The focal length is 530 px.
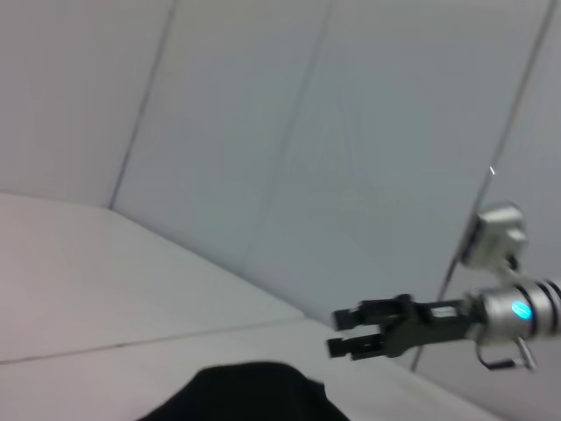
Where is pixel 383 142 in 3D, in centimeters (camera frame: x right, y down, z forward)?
(18.8, -12.3, 92.5)

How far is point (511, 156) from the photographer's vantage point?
32.28 inches

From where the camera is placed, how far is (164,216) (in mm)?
1160

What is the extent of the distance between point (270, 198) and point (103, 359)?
1.828 ft

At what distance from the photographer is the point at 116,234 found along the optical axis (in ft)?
3.37

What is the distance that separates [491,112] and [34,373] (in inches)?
28.44

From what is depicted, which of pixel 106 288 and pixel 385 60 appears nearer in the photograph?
pixel 106 288

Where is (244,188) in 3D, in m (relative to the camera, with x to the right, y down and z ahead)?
(-0.061, -0.051, 1.065)

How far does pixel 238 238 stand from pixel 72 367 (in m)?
0.59

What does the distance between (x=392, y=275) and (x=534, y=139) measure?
0.30 m

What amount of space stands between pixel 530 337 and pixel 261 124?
65.0 centimetres

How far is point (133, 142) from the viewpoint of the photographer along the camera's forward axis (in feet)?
3.98

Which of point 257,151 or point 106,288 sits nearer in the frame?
point 106,288

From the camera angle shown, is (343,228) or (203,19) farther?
(203,19)

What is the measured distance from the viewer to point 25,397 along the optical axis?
0.42 m

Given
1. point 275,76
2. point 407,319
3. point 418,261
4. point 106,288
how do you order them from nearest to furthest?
point 407,319 → point 106,288 → point 418,261 → point 275,76

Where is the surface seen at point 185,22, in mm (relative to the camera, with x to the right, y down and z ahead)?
(-191, -412, 1156)

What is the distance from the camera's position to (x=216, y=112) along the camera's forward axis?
3.632 ft

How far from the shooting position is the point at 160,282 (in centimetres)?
83.5

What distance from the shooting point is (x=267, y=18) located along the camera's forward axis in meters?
1.05

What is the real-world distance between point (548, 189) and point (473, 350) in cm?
26.9

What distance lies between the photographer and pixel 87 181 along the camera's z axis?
115.1 centimetres

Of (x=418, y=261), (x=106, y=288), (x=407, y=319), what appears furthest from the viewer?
(x=418, y=261)
